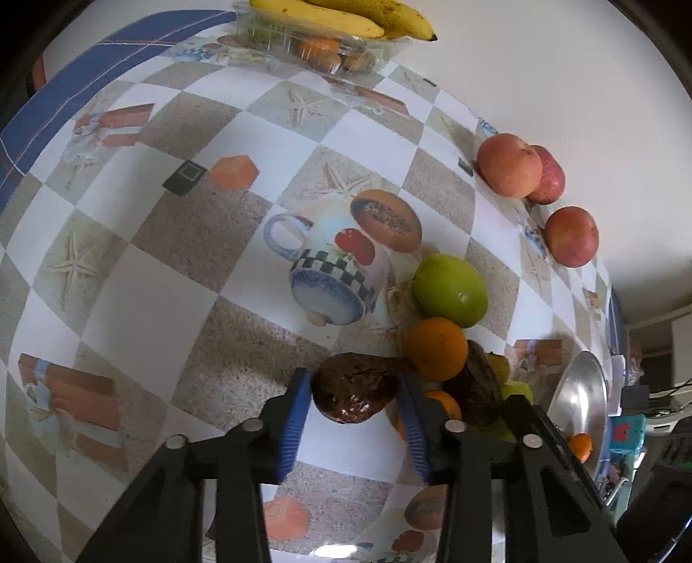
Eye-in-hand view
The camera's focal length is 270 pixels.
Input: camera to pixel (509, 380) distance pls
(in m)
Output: 0.179 metres.
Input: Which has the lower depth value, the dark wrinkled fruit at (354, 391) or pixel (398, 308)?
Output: The dark wrinkled fruit at (354, 391).
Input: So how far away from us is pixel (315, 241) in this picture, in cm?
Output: 14.4 centimetres.
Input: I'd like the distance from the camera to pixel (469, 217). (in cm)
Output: 19.0 centimetres.
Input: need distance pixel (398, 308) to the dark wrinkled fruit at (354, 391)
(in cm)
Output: 6.3 centimetres.
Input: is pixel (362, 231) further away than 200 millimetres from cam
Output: Nope.
